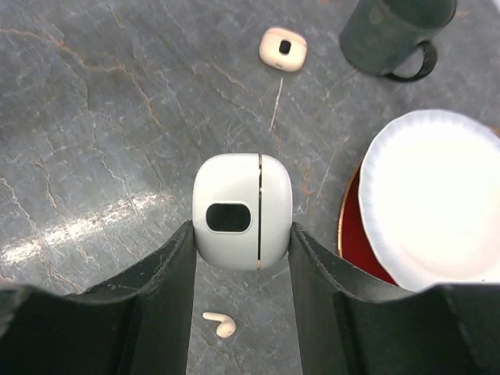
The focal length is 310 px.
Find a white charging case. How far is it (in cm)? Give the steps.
Location: (242, 191)
Endpoints: (242, 154), (242, 269)
Apparent span = 269 - 154 = 115 px
Actual span: about 5.1 cm
Distance = focal length * actual span / apparent span = 310 * 5.1 / 115 = 13.7 cm
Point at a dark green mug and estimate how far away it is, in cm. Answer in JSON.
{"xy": [384, 30], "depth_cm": 30.9}
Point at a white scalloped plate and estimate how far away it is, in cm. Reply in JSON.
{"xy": [430, 197], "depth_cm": 33.2}
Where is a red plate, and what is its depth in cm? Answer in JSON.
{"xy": [355, 249], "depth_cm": 31.1}
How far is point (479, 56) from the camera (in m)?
0.42
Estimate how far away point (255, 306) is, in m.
0.29
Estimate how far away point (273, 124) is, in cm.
33.9
